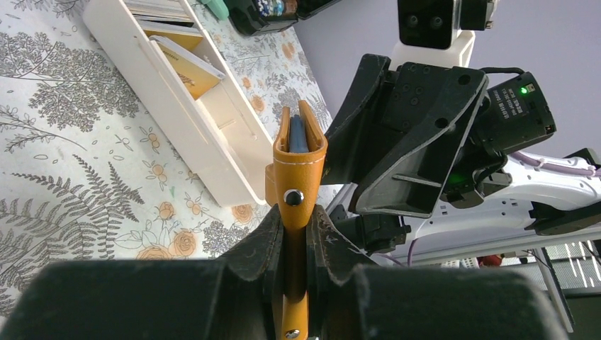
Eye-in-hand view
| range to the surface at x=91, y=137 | 27 centimetres |
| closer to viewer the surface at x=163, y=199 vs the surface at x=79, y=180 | the surface at x=79, y=180 |
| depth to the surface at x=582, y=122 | 65 centimetres |
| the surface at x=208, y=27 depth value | 47 centimetres |
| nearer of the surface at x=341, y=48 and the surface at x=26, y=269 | the surface at x=26, y=269 |
